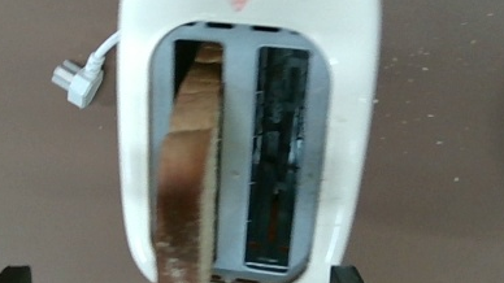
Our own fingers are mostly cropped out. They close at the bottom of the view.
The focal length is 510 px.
Operator: How far is it, along the gripper's heading, from the fingertips to the white toaster seen at <251, 105> in centimetres? Answer in JSON.
Robot: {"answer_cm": 9.4}
Operator: is the white toaster seen at <251, 105> more right than the gripper fingers
Answer in JSON.
Robot: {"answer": true}
